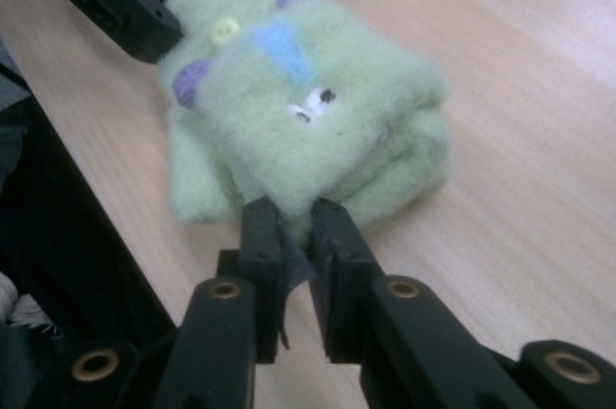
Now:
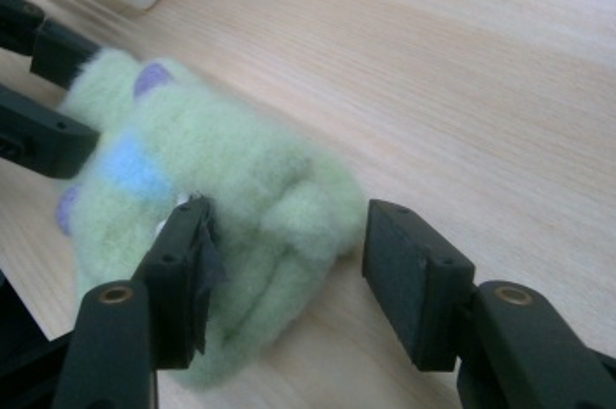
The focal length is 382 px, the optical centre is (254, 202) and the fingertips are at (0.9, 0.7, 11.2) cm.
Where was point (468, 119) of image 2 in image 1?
[535, 122]
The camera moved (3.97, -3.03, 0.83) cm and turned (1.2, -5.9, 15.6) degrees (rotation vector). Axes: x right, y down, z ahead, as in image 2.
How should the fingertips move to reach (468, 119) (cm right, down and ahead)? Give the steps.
Match in image 1: (535, 122)
Lens distortion: small
Without the rotation = (535, 122) rotated by (-1.2, 5.9, -15.6) degrees = (564, 40)
Disparity in x = 564 - 468 = 96 px
Pixels from centre = 564 - 254 = 310 px
Depth = (focal length * move right - pixels from centre * move ahead) / disparity = (382 * 3.97 - 310 * 0.83) / 96 = (1516.54 - 257.3) / 96 = 1259.24 / 96 = 13.1 cm
Right of the camera = (x - centre x) * depth / focal length = (468 - 254) * 13.1 / 382 = 7.3 cm
Down from the camera = (y - centre y) * depth / focal length = (119 - 202) * 13.1 / 382 = -2.8 cm
From the fingertips = (right, down, depth) - fingertips = (7.3, -2.8, 13.1) - (0.9, 0.7, 11.2) = (6.4, -3.5, 1.9) cm
If I closed now, would that point be between the fingertips? no
